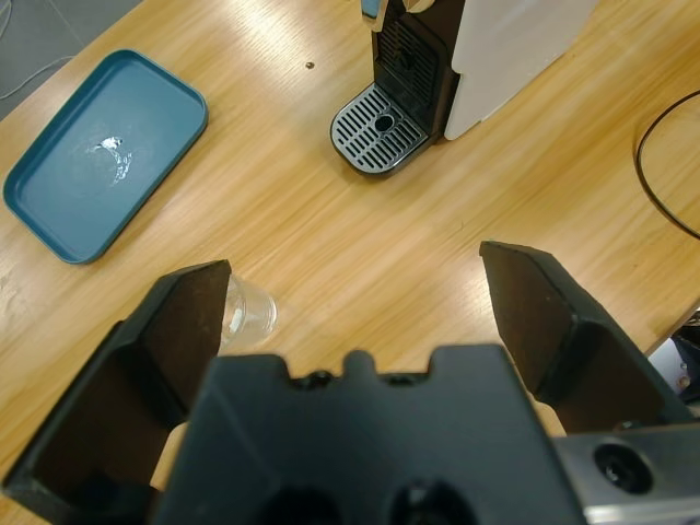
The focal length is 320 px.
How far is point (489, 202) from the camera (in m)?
0.33
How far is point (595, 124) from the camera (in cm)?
33.0
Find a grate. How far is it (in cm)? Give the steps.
Position in the image: (375, 136)
Opposite edges: (345, 106), (401, 161)
Size in the image = √((401 - 345)² + (161 - 106)²) = 78 px
Physical size ≈ 8.2 cm
Distance = focal length · physical size / size in the image = 320 · 8.2 / 78 = 33.6 cm
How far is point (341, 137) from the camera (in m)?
0.32
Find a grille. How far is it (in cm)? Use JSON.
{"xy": [407, 55], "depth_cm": 25.6}
